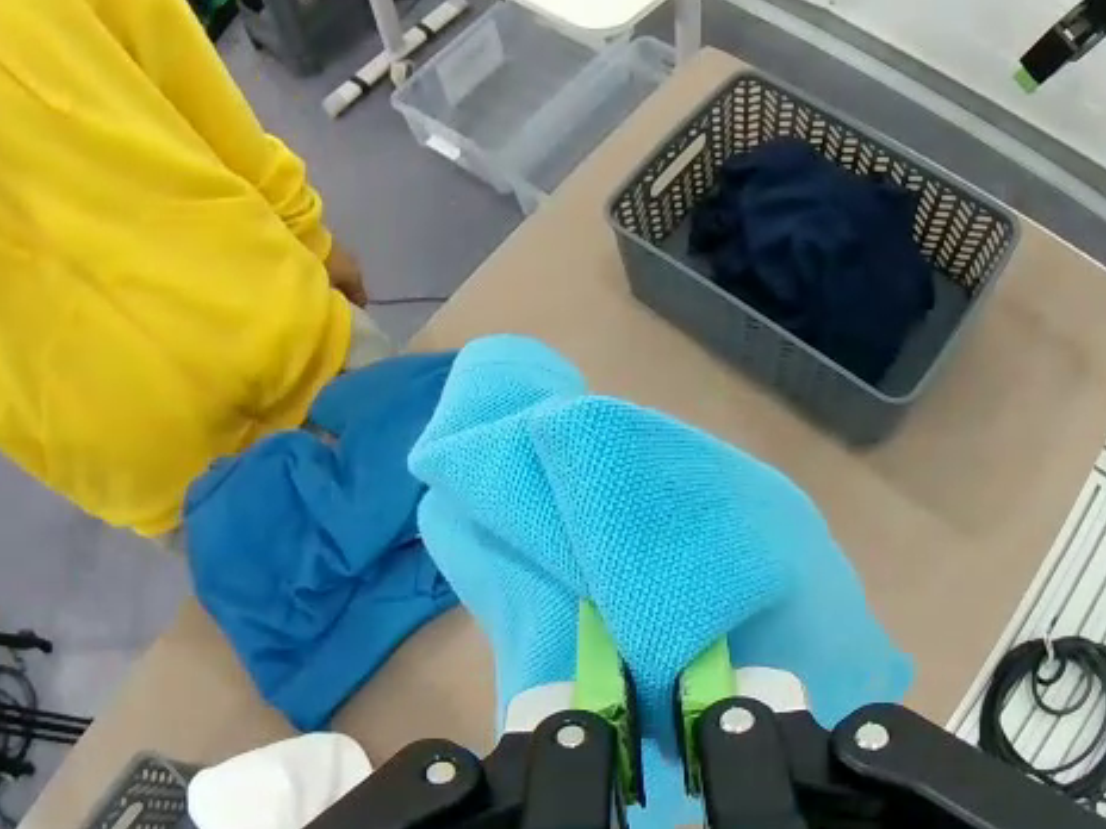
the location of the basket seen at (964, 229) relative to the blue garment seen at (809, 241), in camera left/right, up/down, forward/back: 153 millimetres right, 23 millimetres up and 56 millimetres forward
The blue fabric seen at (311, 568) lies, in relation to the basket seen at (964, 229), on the left side of it in the image.
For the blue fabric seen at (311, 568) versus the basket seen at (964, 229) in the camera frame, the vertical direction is down.
